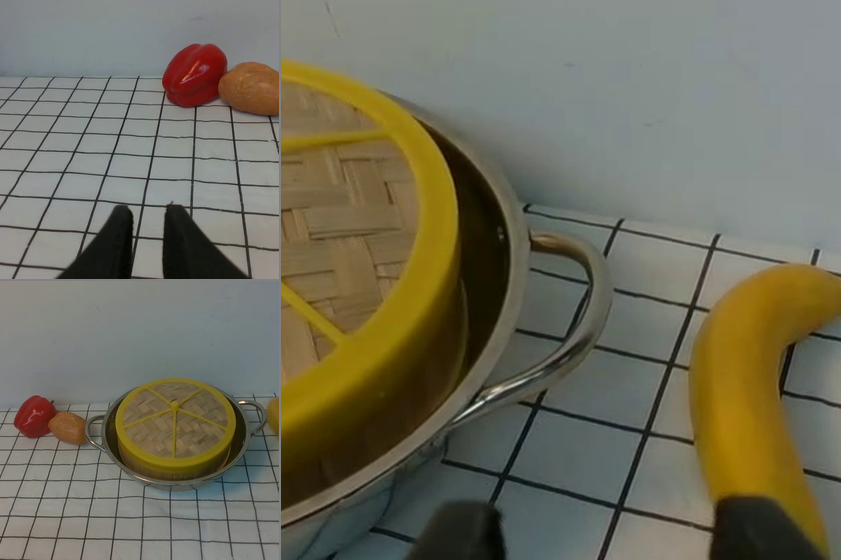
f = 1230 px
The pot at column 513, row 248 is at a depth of 481 millimetres.
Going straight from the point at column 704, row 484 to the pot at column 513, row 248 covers 119 millimetres.
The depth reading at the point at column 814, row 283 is 537 millimetres.
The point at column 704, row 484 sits 485 millimetres from the camera.
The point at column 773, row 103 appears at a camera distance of 553 millimetres.
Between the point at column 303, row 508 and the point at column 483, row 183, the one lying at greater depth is the point at column 483, row 183.
